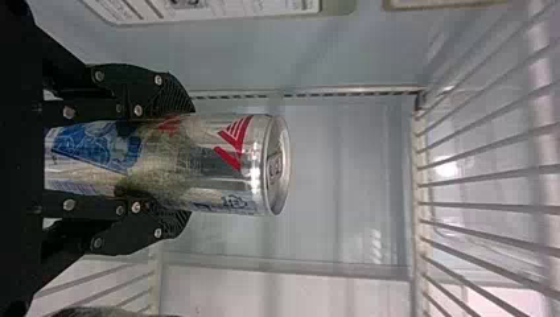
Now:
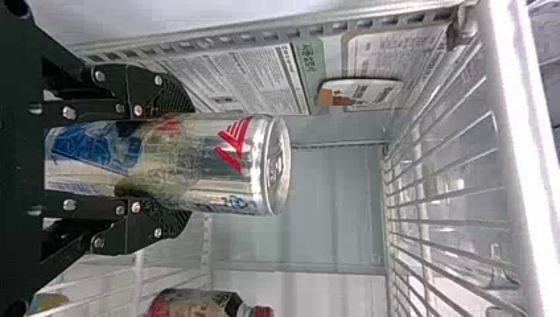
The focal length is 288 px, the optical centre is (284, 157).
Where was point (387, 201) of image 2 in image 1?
[418, 176]
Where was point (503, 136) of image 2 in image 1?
out of view
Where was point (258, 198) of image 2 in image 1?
moved
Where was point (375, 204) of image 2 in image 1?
[397, 181]
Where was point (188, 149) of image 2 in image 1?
moved
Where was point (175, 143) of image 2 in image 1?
moved
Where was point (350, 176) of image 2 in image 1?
[364, 140]
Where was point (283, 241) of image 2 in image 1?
[265, 228]
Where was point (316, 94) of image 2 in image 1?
out of view
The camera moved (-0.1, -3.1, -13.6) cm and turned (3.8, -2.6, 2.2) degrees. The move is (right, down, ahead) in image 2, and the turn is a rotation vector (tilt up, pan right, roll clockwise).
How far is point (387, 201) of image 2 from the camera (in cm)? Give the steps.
Match in image 1: (418, 176)
Lens distortion: small
Without the rotation = (418, 176) rotated by (-3.8, 2.6, -2.2) degrees = (436, 190)
Shift in x = 436 - 387 = 49 px
Pixels from centre = 436 - 284 = 152 px
Depth = (focal length * move right - pixels from centre * move ahead) / shift = (288 * (-0.1) - 152 * (-13.6)) / 49 = (-28.8 - (-2067.2)) / 49 = 2038.4 / 49 = 41.6 cm
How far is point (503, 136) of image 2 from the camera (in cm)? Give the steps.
Match in image 1: out of view, so can't triangulate
Estimated depth ~ 10.6 cm
